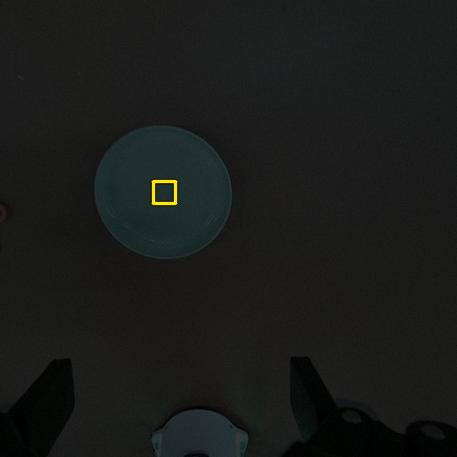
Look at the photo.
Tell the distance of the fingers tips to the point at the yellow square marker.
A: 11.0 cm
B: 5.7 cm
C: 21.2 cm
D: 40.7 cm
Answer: D
